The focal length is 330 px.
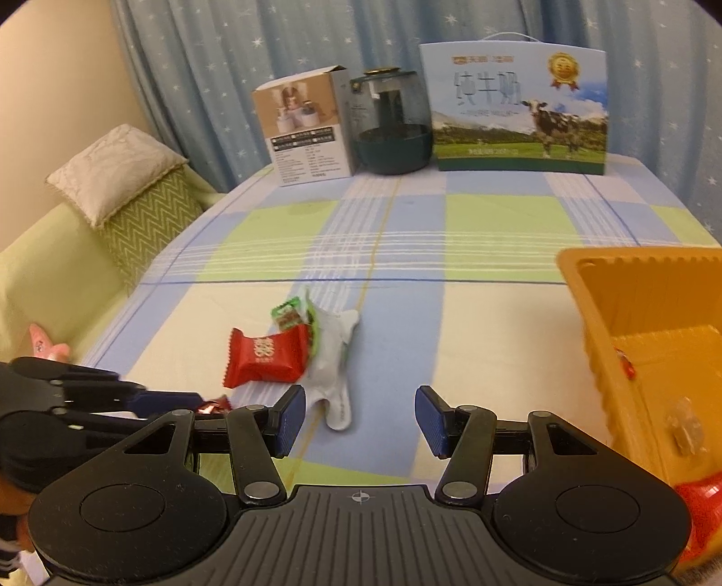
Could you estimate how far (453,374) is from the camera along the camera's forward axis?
221 millimetres

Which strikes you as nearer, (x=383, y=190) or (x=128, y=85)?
(x=383, y=190)

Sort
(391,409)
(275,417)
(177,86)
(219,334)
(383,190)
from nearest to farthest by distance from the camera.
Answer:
(275,417) < (391,409) < (219,334) < (383,190) < (177,86)

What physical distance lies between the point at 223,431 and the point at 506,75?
1.653 ft

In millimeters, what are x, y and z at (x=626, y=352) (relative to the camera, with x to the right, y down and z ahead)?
(197, 41, 191)

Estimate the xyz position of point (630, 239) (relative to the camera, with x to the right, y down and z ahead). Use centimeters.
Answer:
(29.6, -6.3, 28.2)

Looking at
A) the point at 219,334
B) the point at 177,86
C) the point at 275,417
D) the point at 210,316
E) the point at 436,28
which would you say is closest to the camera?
the point at 275,417

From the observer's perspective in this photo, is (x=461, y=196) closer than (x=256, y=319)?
No

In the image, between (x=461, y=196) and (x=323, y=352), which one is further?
(x=461, y=196)

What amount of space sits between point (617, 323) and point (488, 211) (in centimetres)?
21.3

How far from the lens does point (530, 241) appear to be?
0.314 meters

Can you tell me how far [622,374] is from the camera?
0.396 feet

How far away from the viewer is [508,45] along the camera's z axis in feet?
1.105

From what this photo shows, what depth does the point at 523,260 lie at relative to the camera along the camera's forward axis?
0.293m

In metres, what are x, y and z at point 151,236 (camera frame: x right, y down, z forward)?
(-0.721, -0.205, 0.997)

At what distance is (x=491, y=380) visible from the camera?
21.0 centimetres

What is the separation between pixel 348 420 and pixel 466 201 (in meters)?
0.307

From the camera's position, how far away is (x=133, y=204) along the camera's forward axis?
3.090 ft

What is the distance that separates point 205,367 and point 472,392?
0.221 meters

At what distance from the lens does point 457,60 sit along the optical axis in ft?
1.222

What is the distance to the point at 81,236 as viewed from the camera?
870mm

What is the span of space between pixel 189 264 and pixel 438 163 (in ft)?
1.279

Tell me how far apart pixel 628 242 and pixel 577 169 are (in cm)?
19.5
